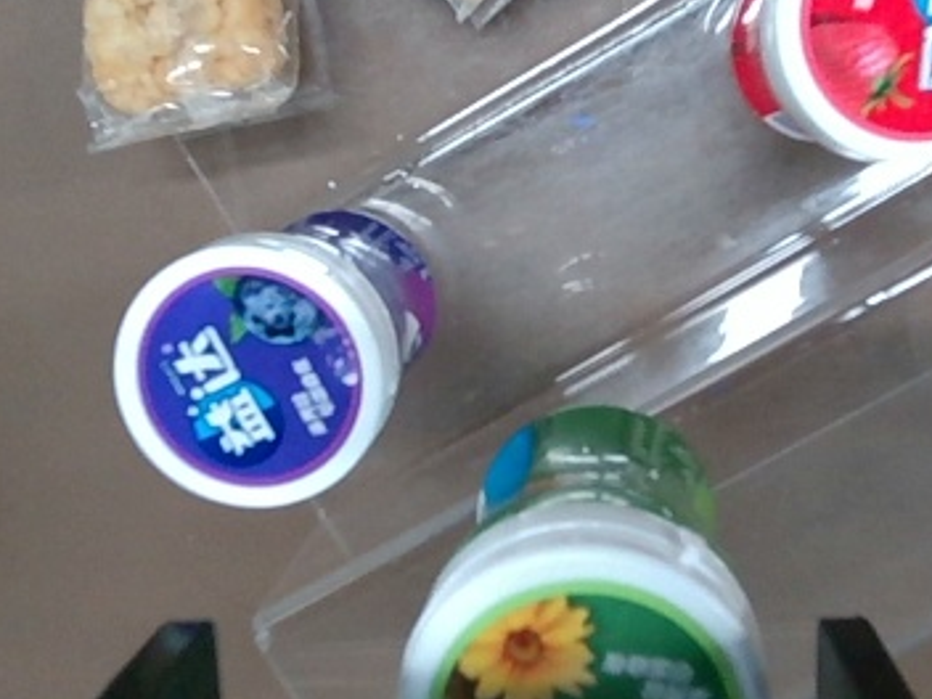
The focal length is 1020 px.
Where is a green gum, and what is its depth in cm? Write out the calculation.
Pixel: (586, 689)
Edge pixels: (401, 675), (755, 627)
Apparent size = sqrt((755 - 401)**2 + (675 - 627)**2) = 357 px
Actual size ~ 5.3 cm
Depth = focal length * actual size / apparent size = 1020 * 5.3 / 357 = 15.1 cm
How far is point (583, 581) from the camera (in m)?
0.146
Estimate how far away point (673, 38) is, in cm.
35.6
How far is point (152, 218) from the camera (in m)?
0.374
